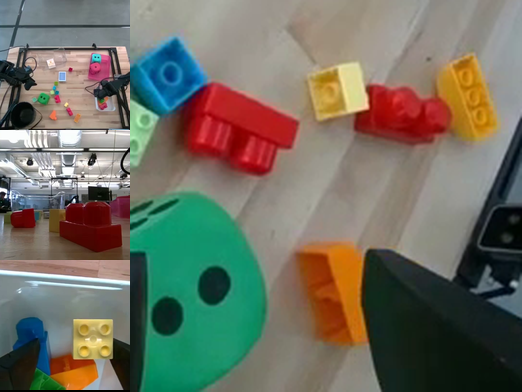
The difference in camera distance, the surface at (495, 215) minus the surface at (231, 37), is 13.2 centimeters.
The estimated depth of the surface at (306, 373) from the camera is 41.3 centimeters.
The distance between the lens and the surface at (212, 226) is 28.7 centimeters.
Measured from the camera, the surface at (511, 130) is 57.3 centimeters away.
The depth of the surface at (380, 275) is 10.2 centimeters.
